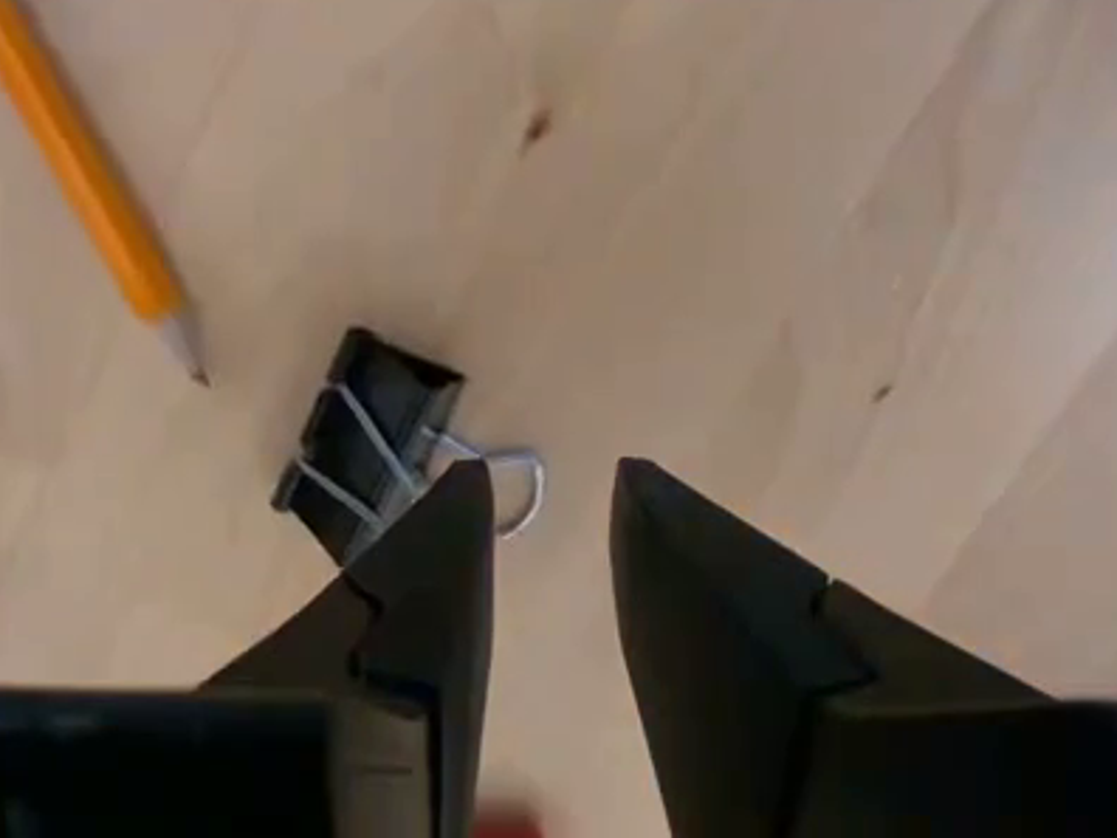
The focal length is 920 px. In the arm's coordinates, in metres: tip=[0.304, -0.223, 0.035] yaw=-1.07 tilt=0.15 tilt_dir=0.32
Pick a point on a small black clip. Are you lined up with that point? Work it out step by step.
Small black clip: at (370, 441)
Going straight down, the gripper lands at: (500, 407)
Gap right in the image ≈ -0.020 m
Gap up in the image ≈ -0.004 m
Image right, in the arm's axes = (cos(yaw), sin(yaw)) = (cos(-1.07), sin(-1.07)) = (0.480, -0.877)
Image up, in the arm's axes = (-sin(yaw), cos(yaw)) = (0.877, 0.480)
Move = gap right × image right + gap up × image up = -0.020 × (0.480, -0.877) + (-0.004) × (0.877, 0.480) = (-0.013, 0.016) m
Goal = tip + move = (0.304, -0.223) + (-0.013, 0.016) = (0.291, -0.207) m
Distance to move = √((-0.013)² + 0.016²) = 0.021 m
Lined up (within 0.02 m)? 0.021 ≥ 0.02, so no
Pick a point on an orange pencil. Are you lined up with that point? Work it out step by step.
Orange pencil: at (29, 71)
Going straight down, the gripper lands at: (500, 407)
Gap right in the image ≈ -0.069 m
Gap up in the image ≈ 0.053 m
Image right, in the arm's axes = (cos(yaw), sin(yaw)) = (cos(-1.07), sin(-1.07)) = (0.480, -0.877)
Image up, in the arm's axes = (-sin(yaw), cos(yaw)) = (0.877, 0.480)
Move = gap right × image right + gap up × image up = -0.069 × (0.480, -0.877) + 0.053 × (0.877, 0.480) = (0.013, 0.086) m
Goal = tip + move = (0.304, -0.223) + (0.013, 0.086) = (0.317, -0.137) m
Distance to move = √(0.013² + 0.086²) = 0.087 m
Lined up (within 0.02 m)? 0.087 ≥ 0.02, so no
